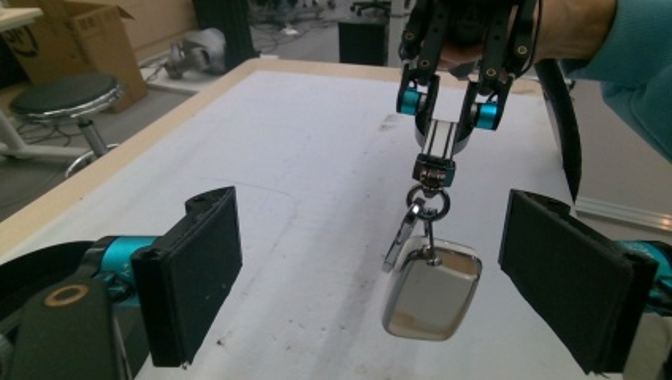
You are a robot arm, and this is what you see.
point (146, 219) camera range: 0.35m
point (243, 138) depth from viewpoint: 0.47m
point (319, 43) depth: 2.95m
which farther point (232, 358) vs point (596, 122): Point (596, 122)
